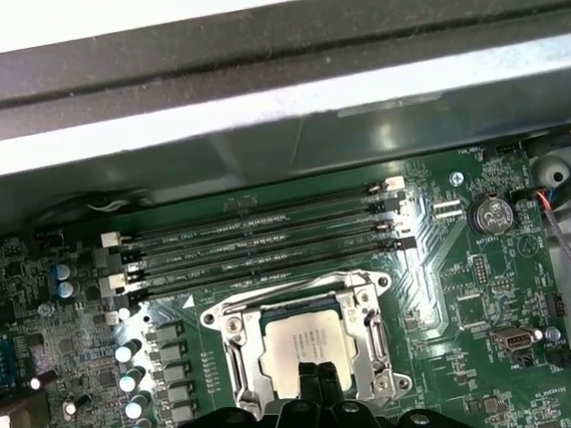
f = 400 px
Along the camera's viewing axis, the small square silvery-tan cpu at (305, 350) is twenty centimetres out.
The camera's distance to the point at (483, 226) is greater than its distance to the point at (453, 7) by fifteen centimetres.
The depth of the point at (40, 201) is sixteen centimetres.
